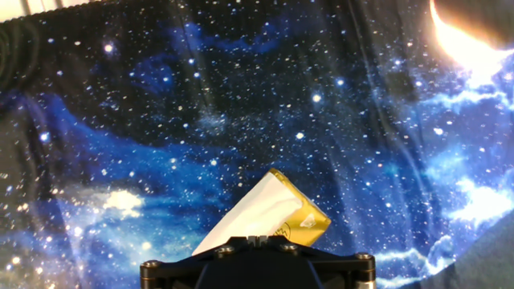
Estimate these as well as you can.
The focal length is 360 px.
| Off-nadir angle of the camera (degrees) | 3 degrees |
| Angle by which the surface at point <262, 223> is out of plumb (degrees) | 84 degrees |
